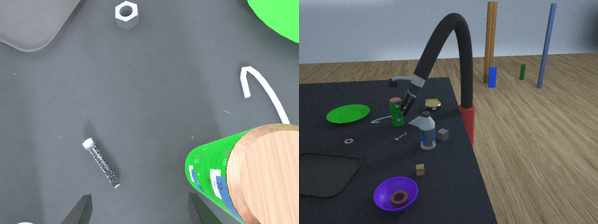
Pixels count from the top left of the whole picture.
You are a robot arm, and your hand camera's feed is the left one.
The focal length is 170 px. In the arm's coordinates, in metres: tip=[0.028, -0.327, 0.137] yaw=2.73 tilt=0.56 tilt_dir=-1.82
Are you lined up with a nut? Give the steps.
Nut: pixel (125, 11)
Going straight down, the gripper lands at: (147, 182)
Gap right in the picture ≈ -0.025 m
Gap up in the picture ≈ 0.245 m
Picture right, in the arm's axes = (cos(yaw), sin(yaw)) = (cos(2.73), sin(2.73)) = (-0.916, 0.400)
Picture up, in the arm's axes = (-sin(yaw), cos(yaw)) = (-0.400, -0.916)
Move = gap right × picture right + gap up × picture up = -0.025 × (-0.916, 0.400) + 0.245 × (-0.400, -0.916) = (-0.075, -0.234) m
Goal = tip + move = (0.028, -0.327) + (-0.075, -0.234) = (-0.047, -0.561) m
Distance to move = √((-0.075)² + (-0.234)²) = 0.246 m
Lined up (within 0.02 m)? 0.246 ≥ 0.02, so no
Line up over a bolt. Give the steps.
Bolt: pixel (100, 160)
Going straight down, the gripper lands at: (147, 182)
Gap right in the picture ≈ -0.054 m
Gap up in the picture ≈ 0.027 m
Picture right, in the arm's axes = (cos(yaw), sin(yaw)) = (cos(2.73), sin(2.73)) = (-0.916, 0.400)
Picture up, in the arm's axes = (-sin(yaw), cos(yaw)) = (-0.400, -0.916)
Move = gap right × picture right + gap up × picture up = -0.054 × (-0.916, 0.400) + 0.027 × (-0.400, -0.916) = (0.039, -0.046) m
Goal = tip + move = (0.028, -0.327) + (0.039, -0.046) = (0.067, -0.373) m
Distance to move = √(0.039² + (-0.046)²) = 0.060 m
Lined up to begin with (within 0.02 m)? 0.060 ≥ 0.02, so no
